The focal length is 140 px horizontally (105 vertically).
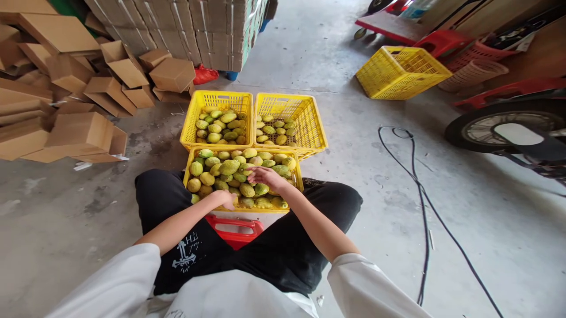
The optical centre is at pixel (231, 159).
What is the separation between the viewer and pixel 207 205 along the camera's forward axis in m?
0.34

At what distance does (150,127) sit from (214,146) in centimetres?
67.4

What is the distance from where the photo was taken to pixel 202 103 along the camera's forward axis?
877 millimetres

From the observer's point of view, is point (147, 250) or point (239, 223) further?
point (239, 223)

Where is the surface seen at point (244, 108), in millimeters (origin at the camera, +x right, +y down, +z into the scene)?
(88, -449, 916)

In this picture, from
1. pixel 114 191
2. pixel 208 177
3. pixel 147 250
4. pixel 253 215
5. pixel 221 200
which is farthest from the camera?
pixel 114 191

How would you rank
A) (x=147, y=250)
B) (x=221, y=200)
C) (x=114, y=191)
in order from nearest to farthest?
(x=147, y=250), (x=221, y=200), (x=114, y=191)

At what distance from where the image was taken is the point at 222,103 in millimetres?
878

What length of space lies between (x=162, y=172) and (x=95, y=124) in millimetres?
688

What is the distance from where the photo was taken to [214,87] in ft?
3.99

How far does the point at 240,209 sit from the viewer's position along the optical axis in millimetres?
506

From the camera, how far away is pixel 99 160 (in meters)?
0.86

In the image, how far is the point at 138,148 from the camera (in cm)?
94.0

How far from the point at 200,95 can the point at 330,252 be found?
98.9cm

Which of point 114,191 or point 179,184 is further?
point 114,191

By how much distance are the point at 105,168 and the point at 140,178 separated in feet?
2.68

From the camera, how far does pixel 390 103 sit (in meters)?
1.22

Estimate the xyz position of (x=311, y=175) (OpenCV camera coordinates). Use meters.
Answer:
(0.486, 0.126, 0.831)

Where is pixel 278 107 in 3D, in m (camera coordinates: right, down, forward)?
(0.310, -0.454, 0.910)

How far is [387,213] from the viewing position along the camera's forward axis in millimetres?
786

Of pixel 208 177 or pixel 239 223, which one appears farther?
pixel 239 223

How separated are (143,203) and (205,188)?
0.27 meters

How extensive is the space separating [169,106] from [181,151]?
0.53 metres
